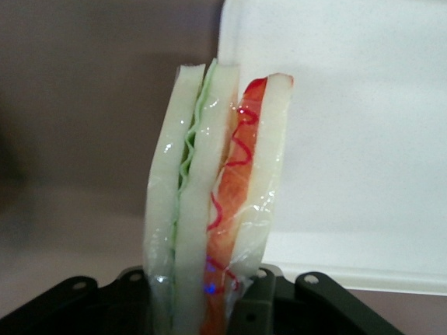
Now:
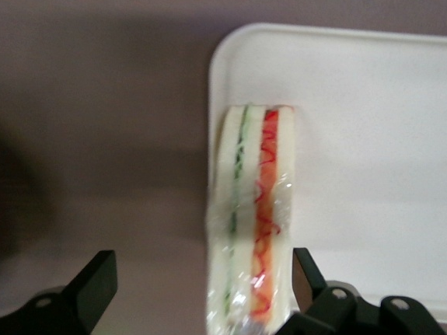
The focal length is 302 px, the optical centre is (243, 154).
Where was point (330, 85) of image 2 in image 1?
[349, 41]
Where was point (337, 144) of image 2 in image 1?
[349, 107]
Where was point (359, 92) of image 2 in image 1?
[378, 50]
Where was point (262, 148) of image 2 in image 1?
moved
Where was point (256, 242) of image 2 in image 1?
moved
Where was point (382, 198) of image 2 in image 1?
[387, 168]
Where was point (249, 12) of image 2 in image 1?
out of view
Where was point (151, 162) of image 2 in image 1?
[144, 120]
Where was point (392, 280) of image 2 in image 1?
[387, 253]
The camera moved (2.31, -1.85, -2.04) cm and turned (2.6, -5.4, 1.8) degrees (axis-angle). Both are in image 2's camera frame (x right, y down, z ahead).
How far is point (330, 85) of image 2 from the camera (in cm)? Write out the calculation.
In image 1: (349, 41)
Lens distortion: small
With the camera's turn undone = (349, 41) rotated by (-2.6, 5.4, -1.8) degrees = (377, 49)
Disparity in x = 377 - 330 = 47 px
Pixels from centre = 377 - 243 = 134 px
Depth = (focal length * move right - pixels from centre * move ahead) / disparity = (302 * 2.31 - 134 * (-2.04)) / 47 = (697.62 - (-273.36)) / 47 = 970.98 / 47 = 20.7 cm
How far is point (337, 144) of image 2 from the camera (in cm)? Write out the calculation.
In image 1: (349, 107)
Lens distortion: small
With the camera's turn undone = (349, 107) rotated by (-2.6, 5.4, -1.8) degrees = (380, 116)
Disparity in x = 380 - 337 = 43 px
Pixels from centre = 380 - 243 = 137 px
Depth = (focal length * move right - pixels from centre * move ahead) / disparity = (302 * 2.31 - 137 * (-2.04)) / 43 = (697.62 - (-279.48)) / 43 = 977.1 / 43 = 22.7 cm
